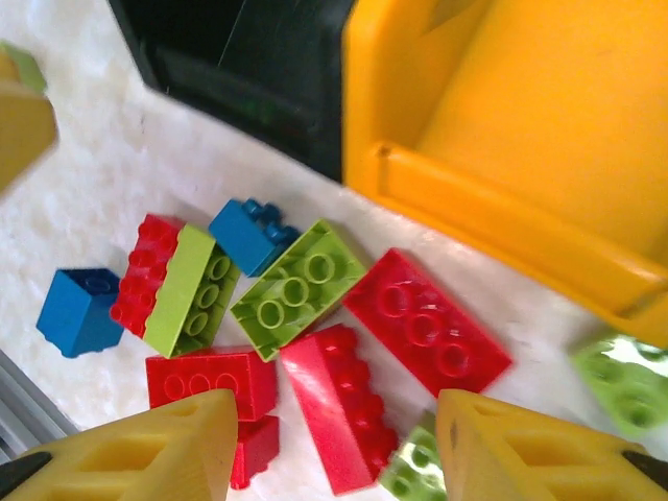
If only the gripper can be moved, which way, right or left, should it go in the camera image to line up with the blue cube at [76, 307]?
Left.
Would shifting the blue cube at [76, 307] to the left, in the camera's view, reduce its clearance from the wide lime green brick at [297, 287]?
No.
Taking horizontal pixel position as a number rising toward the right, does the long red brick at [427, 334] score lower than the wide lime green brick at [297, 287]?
No.
